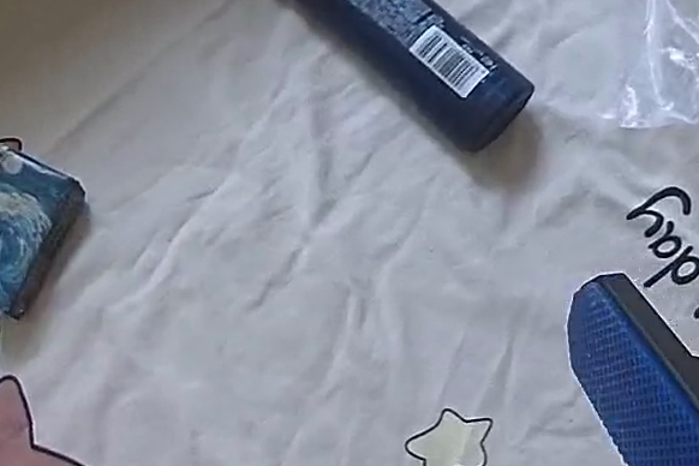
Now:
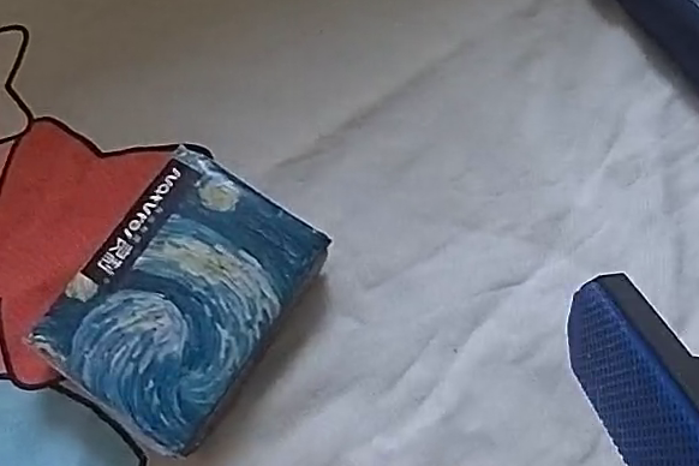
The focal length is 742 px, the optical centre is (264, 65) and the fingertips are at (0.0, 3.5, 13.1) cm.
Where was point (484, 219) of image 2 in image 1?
[185, 156]
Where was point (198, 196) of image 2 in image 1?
[1, 167]
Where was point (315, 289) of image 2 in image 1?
[81, 212]
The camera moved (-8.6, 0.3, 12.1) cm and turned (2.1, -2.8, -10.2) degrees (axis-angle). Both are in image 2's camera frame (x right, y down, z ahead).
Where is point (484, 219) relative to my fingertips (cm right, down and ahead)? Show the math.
Match in image 1: (185, 156)
Lens distortion: small
Corrected for the turn = (185, 156) rotated by (-2.1, 2.8, 10.2) degrees = (204, 171)
Parallax in x = 204 - 484 = -280 px
Pixels from centre = 204 - 264 = -60 px
Depth = (focal length * move right - pixels from centre * move ahead) / parallax = (742 * (-8.6) - (-60) * 12.1) / (-280) = (-6381.2 - (-726)) / (-280) = -5655.2 / (-280) = 20.2 cm
Right of the camera ≈ 6.3 cm
Down from the camera ≈ 4.4 cm
From the fingertips = (right, down, depth) - fingertips = (6.3, 4.4, 20.2) - (0.0, 3.5, 13.1) = (6.3, 0.9, 7.1) cm
Between the fingers? no
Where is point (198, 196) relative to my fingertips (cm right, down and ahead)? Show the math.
Match in image 1: (1, 167)
Lens distortion: too large to triangulate
Estimated depth ≈ 17.6 cm
Right of the camera = (x - centre x) * depth / focal length = (198 - 264) * 17.6 / 742 = -1.6 cm
Down from the camera = (y - centre y) * depth / focal length = (196 - 65) * 17.6 / 742 = 3.1 cm
From the fingertips = (right, down, depth) - fingertips = (-1.6, 3.1, 17.6) - (0.0, 3.5, 13.1) = (-1.6, -0.4, 4.5) cm
Between the fingers? no
